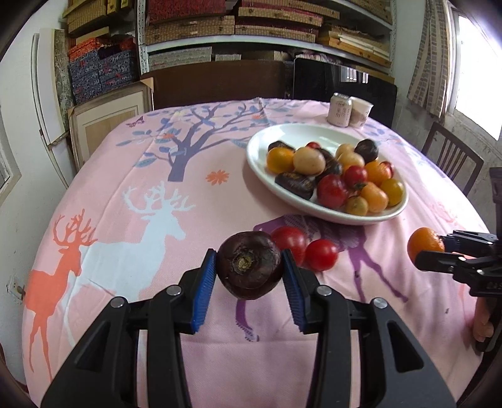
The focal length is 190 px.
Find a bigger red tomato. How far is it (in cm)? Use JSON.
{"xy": [291, 238], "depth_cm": 15.8}
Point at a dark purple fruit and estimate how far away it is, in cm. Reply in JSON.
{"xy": [248, 260], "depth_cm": 10.9}
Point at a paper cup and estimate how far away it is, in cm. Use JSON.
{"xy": [361, 108], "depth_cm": 42.4}
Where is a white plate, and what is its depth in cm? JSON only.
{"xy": [295, 135], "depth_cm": 34.0}
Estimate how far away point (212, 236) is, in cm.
19.6
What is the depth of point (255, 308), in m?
0.144
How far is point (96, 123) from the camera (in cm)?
84.8
